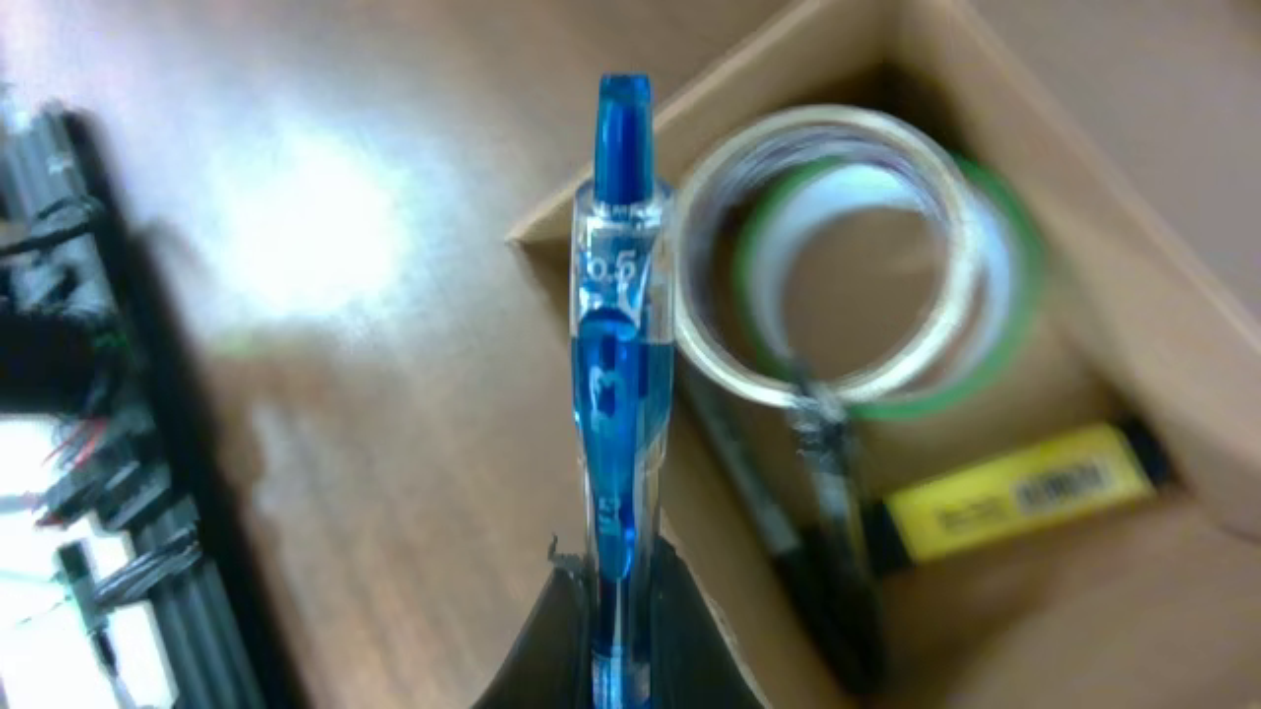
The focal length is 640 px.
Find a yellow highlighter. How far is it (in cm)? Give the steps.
Pixel: (1096, 469)
Opposite edges: (1002, 455), (1026, 532)
Span in the image = √((1026 - 1002)² + (532 - 455)²) = 81 px
True span ≈ 2.6 cm
Distance = focal length · true span / span in the image = 640 · 2.6 / 81 = 20.5 cm
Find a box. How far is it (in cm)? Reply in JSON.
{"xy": [1092, 95], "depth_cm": 23.2}
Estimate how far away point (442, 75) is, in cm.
33.9
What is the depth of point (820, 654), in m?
0.23
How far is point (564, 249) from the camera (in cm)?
21.0
